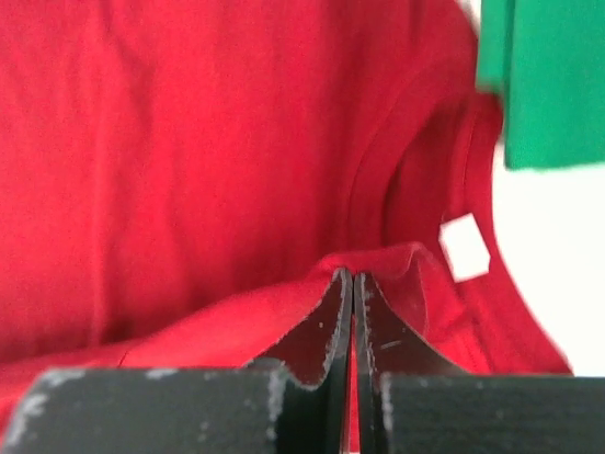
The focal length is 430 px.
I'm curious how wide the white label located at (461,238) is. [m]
0.020m
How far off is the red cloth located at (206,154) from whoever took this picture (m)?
0.253m
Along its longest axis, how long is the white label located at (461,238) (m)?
0.032m
